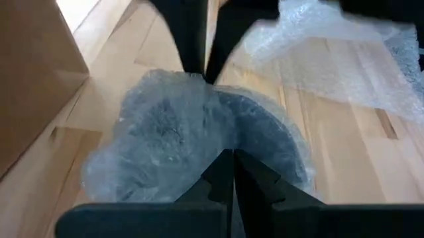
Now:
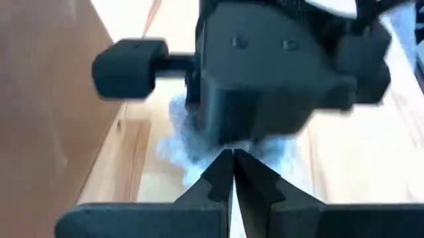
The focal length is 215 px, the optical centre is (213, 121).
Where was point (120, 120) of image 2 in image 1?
[57, 127]
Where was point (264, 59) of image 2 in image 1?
moved
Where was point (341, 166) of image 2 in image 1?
hidden
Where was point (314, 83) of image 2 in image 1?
moved
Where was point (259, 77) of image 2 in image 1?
moved
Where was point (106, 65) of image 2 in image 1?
moved
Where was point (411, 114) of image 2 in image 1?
out of view
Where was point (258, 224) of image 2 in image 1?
on the gripper
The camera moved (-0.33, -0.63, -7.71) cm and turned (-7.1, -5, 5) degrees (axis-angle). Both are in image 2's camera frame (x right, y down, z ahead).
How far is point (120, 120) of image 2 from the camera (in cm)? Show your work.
Match in image 1: (57, 127)
Lens distortion: small
With the camera's turn undone = (57, 127) rotated by (7.1, 5, -5) degrees = (84, 113)
Parallax in x = 84 − 120 = -36 px
Pixels from centre = 84 − 213 = -129 px
Depth = (focal length × move right − pixels from centre × move ahead) ÷ parallax = (215 × (-0.33) − (-129) × (-7.71)) ÷ (-36) = (-70.95 − 994.59) ÷ (-36) = -1065.54 ÷ (-36) = 29.6 cm
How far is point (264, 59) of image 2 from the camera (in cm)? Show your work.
Match in image 1: it moved, so can't triangulate
Depth ≈ 9.1 cm
